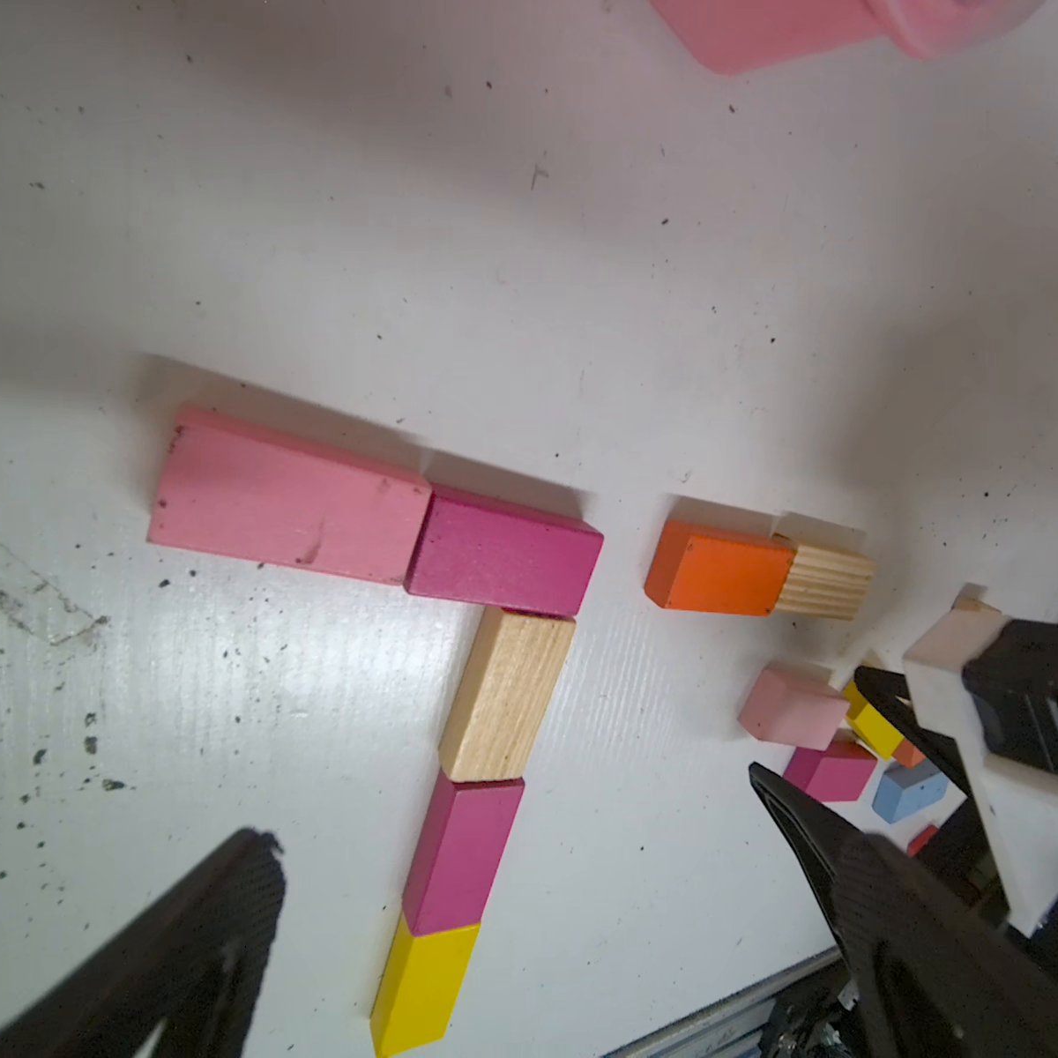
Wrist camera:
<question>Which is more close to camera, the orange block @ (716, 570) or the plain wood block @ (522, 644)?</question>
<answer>the plain wood block</answer>
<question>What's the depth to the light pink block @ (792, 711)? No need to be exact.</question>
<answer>approx. 11 inches</answer>
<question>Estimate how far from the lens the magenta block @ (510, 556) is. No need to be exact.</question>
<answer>approx. 7 inches</answer>
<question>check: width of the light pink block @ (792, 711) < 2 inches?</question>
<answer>yep</answer>
